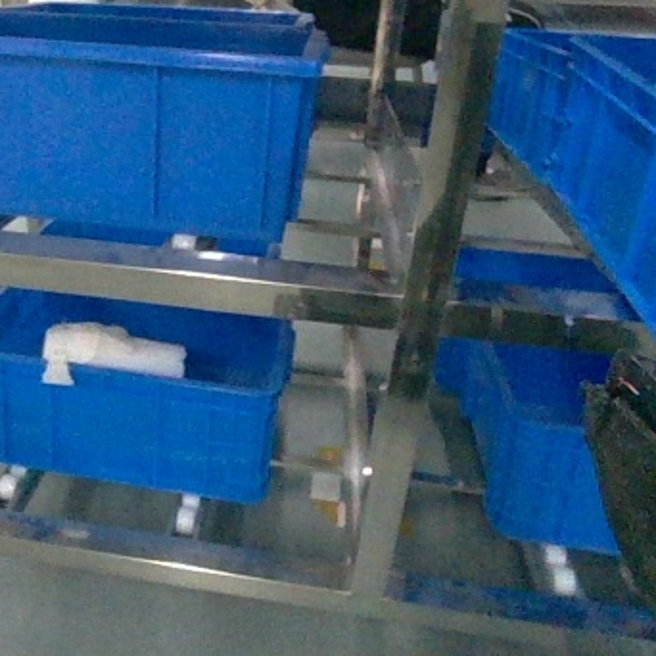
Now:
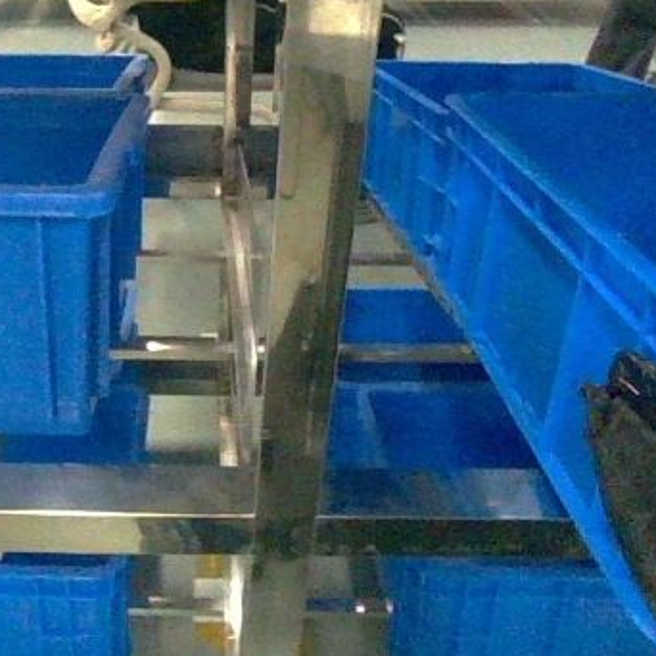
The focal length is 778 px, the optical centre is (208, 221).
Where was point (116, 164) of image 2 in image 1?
[320, 51]
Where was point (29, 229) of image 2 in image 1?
[262, 83]
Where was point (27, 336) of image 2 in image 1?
[251, 163]
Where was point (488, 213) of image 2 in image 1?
[595, 118]
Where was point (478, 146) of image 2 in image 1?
[593, 69]
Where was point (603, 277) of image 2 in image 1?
out of view
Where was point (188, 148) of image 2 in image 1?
[340, 95]
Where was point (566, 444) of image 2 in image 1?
[637, 261]
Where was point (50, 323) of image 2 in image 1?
[268, 154]
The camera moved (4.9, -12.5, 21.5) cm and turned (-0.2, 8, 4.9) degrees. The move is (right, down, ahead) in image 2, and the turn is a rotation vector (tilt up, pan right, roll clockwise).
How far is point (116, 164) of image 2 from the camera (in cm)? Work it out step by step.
Match in image 1: (320, 51)
Lens distortion: small
Without the rotation = (320, 51) rotated by (0.2, -8, -4.9) degrees = (196, 45)
Shift in y = 45 - 164 = -119 px
Pixels from centre = 45 - 221 = -176 px
Depth = (focal length * move down - pixels from centre * move ahead) / shift = (778 * (-12.5) - (-176) * 21.5) / (-119) = (-9725 - (-3784)) / (-119) = -5941 / (-119) = 49.9 cm
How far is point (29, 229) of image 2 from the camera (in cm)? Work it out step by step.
Match in image 1: (262, 83)
Lens distortion: small
Without the rotation = (262, 83) rotated by (0.2, -8, -4.9) degrees = (141, 81)
Shift in y = 81 - 229 = -148 px
Pixels from centre = 81 - 221 = -140 px
Depth = (focal length * move down - pixels from centre * move ahead) / shift = (778 * (-12.5) - (-140) * 21.5) / (-148) = (-9725 - (-3010)) / (-148) = -6715 / (-148) = 45.4 cm
